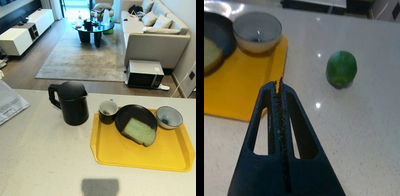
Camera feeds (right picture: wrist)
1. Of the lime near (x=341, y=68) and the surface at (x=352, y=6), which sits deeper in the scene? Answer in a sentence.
The surface at (x=352, y=6) is further away.
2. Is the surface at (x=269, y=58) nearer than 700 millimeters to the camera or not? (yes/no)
yes
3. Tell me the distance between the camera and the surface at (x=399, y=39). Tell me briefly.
About 688 millimeters.
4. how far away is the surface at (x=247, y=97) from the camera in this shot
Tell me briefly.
472 millimeters, roughly.
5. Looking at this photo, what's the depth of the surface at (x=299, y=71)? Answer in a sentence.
It's 558 millimeters away.
